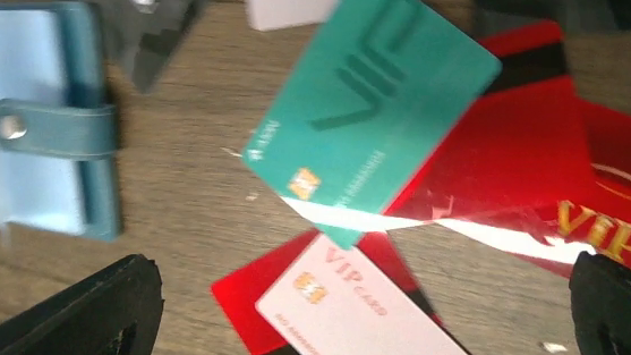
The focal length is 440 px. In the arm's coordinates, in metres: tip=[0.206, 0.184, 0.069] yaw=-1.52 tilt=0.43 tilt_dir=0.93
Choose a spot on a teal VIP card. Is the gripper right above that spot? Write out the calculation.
Teal VIP card: pixel (386, 76)
Spot straight below the gripper: (421, 198)
Offset right in the image ≈ -0.012 m
Offset up in the image ≈ 0.041 m
Image right, in the arm's axes = (cos(yaw), sin(yaw)) = (cos(-1.52), sin(-1.52)) = (0.051, -0.999)
Image up, in the arm's axes = (-sin(yaw), cos(yaw)) = (0.999, 0.051)
Move = offset right × image right + offset up × image up = -0.012 × (0.051, -0.999) + 0.041 × (0.999, 0.051) = (0.040, 0.014) m
New position = tip + move = (0.206, 0.184) + (0.040, 0.014) = (0.246, 0.198) m
Length of the move = √(0.040² + 0.014²) = 0.042 m
Lined up (within 0.02 m)? 0.042 ≥ 0.02, so no
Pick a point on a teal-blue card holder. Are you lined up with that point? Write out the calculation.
Teal-blue card holder: pixel (57, 136)
Spot straight below the gripper: (421, 198)
Offset right in the image ≈ -0.145 m
Offset up in the image ≈ 0.014 m
Image right, in the arm's axes = (cos(yaw), sin(yaw)) = (cos(-1.52), sin(-1.52)) = (0.051, -0.999)
Image up, in the arm's axes = (-sin(yaw), cos(yaw)) = (0.999, 0.051)
Move = offset right × image right + offset up × image up = -0.145 × (0.051, -0.999) + 0.014 × (0.999, 0.051) = (0.007, 0.146) m
New position = tip + move = (0.206, 0.184) + (0.007, 0.146) = (0.213, 0.330) m
Length of the move = √(0.007² + 0.146²) = 0.146 m
Lined up (within 0.02 m)? 0.146 ≥ 0.02, so no
